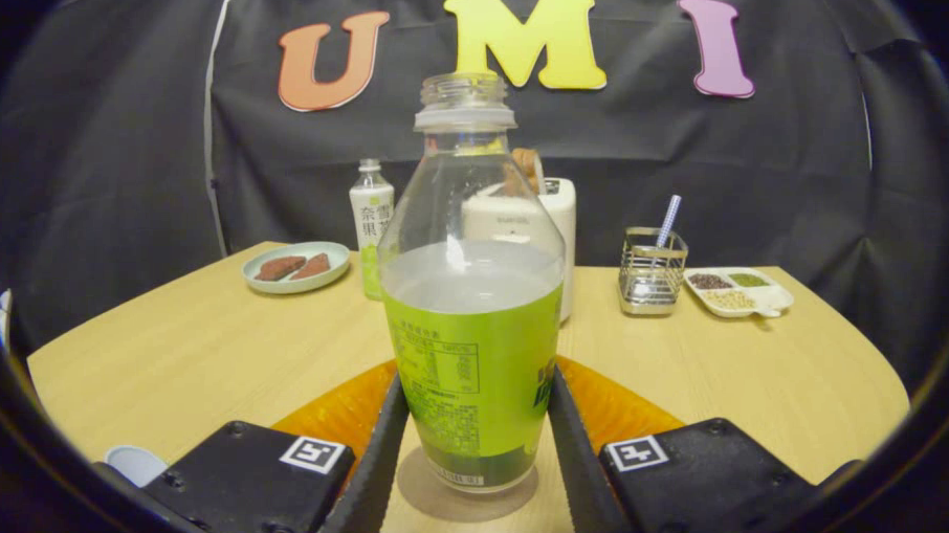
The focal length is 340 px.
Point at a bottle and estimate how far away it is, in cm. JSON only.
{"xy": [468, 274], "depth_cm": 9.1}
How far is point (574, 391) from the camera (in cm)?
10.7
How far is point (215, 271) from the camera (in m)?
0.518
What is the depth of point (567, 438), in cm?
8.6
